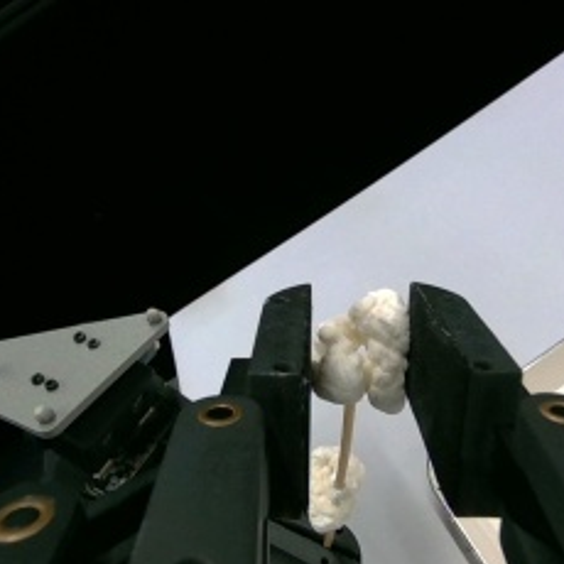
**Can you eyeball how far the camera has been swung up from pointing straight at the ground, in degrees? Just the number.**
64

